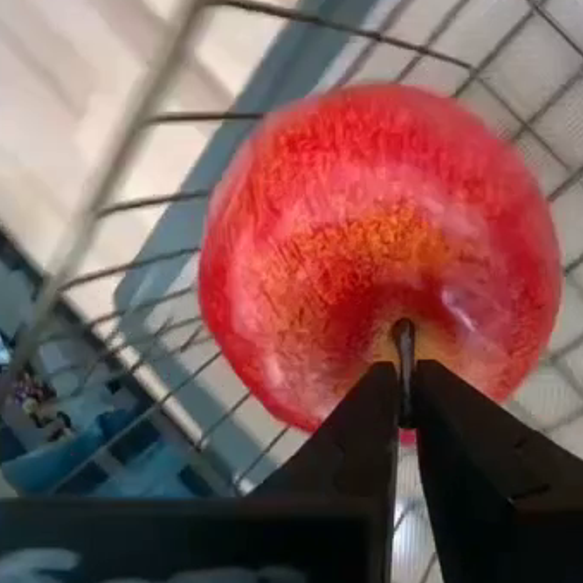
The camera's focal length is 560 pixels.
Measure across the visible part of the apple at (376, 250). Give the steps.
True span ≈ 7.1 cm
Edges: (200, 280), (551, 222)
Span in pixels = √((551 - 200)² + (280 - 222)²) = 356 px
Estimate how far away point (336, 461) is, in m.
0.065
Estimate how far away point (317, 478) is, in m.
0.062
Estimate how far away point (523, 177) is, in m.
0.107
